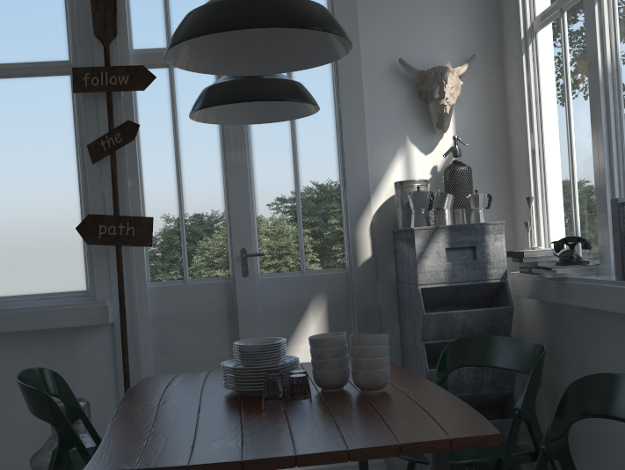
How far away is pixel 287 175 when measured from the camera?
4855 mm

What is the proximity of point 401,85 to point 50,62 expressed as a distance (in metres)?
2.14

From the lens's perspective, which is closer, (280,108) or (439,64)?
(280,108)

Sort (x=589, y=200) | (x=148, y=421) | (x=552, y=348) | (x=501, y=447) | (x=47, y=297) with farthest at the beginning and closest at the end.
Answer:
(x=47, y=297), (x=552, y=348), (x=589, y=200), (x=501, y=447), (x=148, y=421)

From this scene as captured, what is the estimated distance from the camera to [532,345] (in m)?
3.31

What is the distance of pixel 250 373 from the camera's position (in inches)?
111

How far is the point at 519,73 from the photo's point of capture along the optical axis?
4660 millimetres

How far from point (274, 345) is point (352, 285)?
1.98 meters

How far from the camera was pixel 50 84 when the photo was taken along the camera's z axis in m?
4.74

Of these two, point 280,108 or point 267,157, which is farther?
point 267,157

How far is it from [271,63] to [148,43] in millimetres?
2021

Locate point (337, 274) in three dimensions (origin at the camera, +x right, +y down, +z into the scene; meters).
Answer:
(0.16, 0.24, 4.85)

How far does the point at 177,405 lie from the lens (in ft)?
9.14

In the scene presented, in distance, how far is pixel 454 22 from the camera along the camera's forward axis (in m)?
4.90

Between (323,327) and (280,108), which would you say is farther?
(323,327)

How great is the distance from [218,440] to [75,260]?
9.19 feet

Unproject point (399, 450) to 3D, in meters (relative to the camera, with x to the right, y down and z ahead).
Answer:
(0.23, 0.56, 2.01)

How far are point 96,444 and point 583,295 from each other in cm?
241

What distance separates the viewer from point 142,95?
188 inches

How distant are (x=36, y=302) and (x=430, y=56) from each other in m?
2.83

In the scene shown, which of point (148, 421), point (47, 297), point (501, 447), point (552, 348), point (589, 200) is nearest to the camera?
point (148, 421)

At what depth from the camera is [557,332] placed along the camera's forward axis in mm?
4319

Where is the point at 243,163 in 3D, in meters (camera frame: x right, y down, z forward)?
(-0.42, -0.43, 4.76)
